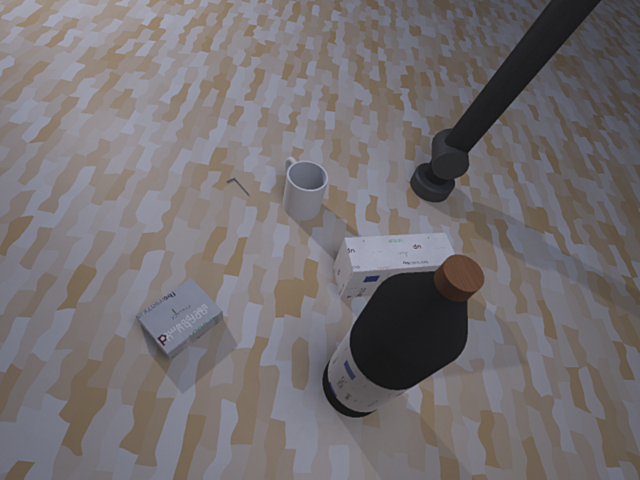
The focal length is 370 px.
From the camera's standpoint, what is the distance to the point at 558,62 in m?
1.212

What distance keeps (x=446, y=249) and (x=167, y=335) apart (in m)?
0.412

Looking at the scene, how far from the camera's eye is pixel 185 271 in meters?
0.559

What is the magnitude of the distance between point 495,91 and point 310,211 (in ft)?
1.122

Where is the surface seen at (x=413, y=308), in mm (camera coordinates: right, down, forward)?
(71, 52, 283)

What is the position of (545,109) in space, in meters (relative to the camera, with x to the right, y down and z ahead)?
(0.625, -0.363, 1.024)

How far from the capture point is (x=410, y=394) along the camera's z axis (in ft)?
1.686

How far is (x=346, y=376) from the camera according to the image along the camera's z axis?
1.309 ft

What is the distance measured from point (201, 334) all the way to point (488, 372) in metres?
0.423

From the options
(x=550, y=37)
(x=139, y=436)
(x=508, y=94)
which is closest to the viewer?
(x=139, y=436)

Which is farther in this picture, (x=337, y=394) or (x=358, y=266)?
(x=358, y=266)

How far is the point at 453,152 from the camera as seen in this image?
2.096 ft

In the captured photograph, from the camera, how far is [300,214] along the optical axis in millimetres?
639

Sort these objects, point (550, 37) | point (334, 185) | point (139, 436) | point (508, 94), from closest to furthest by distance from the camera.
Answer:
point (139, 436) < point (550, 37) < point (508, 94) < point (334, 185)

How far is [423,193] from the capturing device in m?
0.722

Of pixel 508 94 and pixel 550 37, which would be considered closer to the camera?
pixel 550 37

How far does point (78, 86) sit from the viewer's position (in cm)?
74.8

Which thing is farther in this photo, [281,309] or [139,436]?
[281,309]

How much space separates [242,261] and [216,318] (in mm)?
111

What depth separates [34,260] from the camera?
0.528 metres

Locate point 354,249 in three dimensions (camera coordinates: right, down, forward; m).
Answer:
(0.049, 0.013, 0.532)

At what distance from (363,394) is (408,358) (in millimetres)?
123

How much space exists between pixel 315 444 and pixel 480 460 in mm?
219
